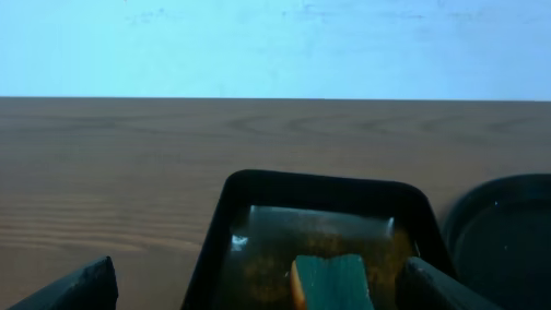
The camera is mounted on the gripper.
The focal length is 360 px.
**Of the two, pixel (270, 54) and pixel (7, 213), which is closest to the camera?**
pixel (7, 213)

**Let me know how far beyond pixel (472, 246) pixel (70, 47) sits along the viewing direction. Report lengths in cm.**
21 cm

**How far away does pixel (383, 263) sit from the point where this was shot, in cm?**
31 cm

